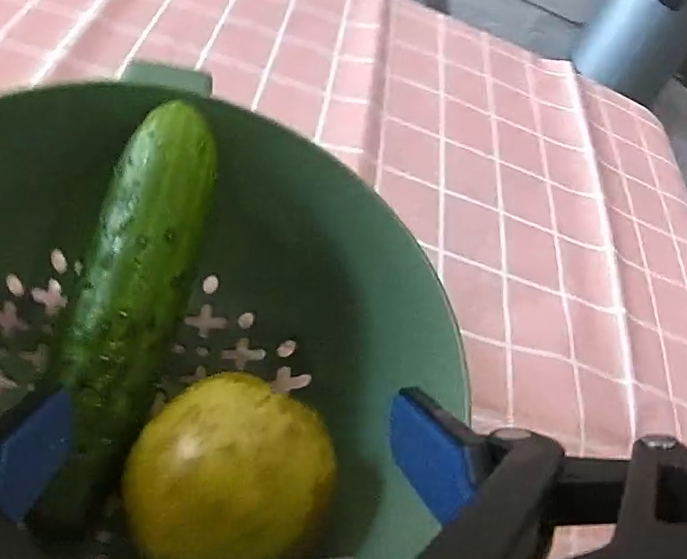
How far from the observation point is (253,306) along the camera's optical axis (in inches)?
10.35

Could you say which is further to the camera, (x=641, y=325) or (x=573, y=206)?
(x=573, y=206)

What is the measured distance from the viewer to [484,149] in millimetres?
406

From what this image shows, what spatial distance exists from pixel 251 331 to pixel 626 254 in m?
0.256

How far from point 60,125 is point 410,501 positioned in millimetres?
165

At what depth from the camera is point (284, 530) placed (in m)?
0.180

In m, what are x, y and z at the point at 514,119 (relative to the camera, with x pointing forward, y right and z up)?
(0.440, 0.119, 0.107)

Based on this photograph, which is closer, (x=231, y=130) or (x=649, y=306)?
(x=231, y=130)

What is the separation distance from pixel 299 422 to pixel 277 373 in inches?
2.83

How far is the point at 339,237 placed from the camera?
23.4 cm

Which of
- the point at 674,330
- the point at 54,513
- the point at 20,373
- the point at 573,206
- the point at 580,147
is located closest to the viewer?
the point at 54,513

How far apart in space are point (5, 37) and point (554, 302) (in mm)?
334

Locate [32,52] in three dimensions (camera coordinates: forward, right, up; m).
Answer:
(0.323, -0.167, 0.124)

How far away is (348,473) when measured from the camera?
213mm

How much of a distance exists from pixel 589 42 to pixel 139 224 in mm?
1477

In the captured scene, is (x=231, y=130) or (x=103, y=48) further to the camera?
(x=103, y=48)

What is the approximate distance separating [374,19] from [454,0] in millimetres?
1129

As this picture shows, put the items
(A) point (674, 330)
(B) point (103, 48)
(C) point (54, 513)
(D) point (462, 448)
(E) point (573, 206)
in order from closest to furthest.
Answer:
(D) point (462, 448), (C) point (54, 513), (B) point (103, 48), (A) point (674, 330), (E) point (573, 206)

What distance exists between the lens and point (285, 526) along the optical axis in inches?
7.09

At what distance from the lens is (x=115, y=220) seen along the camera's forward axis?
0.657 feet

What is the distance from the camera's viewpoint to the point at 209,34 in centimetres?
38.3

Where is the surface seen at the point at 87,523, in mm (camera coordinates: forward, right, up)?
(189, -77, -77)

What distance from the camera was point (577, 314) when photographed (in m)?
0.346
